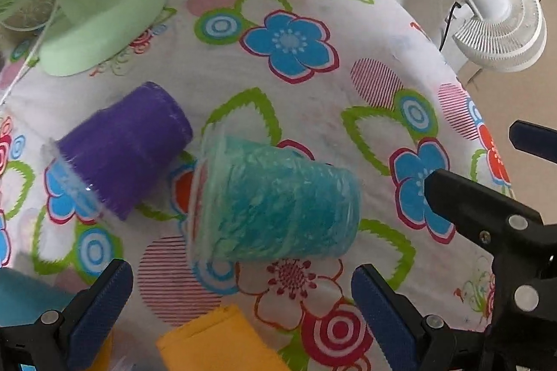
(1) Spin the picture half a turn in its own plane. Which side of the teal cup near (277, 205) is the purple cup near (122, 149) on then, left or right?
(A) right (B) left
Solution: A
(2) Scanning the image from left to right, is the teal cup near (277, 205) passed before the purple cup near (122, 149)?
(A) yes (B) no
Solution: B
